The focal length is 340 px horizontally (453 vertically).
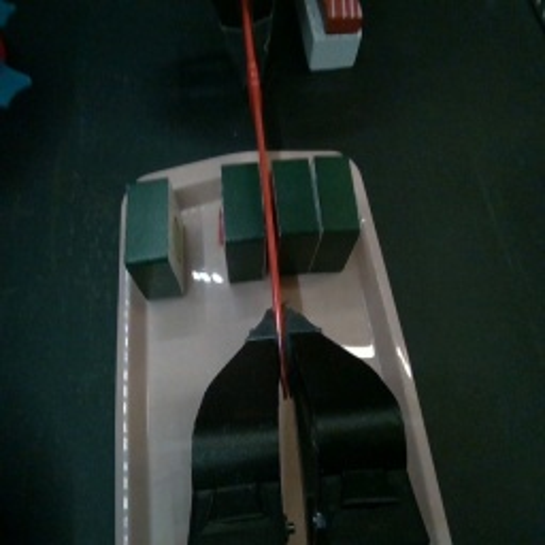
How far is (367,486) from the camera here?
72 millimetres

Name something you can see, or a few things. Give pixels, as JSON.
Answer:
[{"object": "sushi roll", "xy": [343, 15]}, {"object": "pale pink tray", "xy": [150, 362]}, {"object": "knife", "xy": [260, 128]}]

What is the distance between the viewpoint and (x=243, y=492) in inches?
2.75

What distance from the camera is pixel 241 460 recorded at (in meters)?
0.070

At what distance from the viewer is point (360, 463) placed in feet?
0.238

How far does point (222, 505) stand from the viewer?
0.069 m

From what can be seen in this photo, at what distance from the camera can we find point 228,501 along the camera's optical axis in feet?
0.229

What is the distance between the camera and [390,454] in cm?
7.3

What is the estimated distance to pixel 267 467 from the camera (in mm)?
70

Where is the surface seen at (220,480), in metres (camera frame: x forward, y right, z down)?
(0.070, -0.011, 0.032)
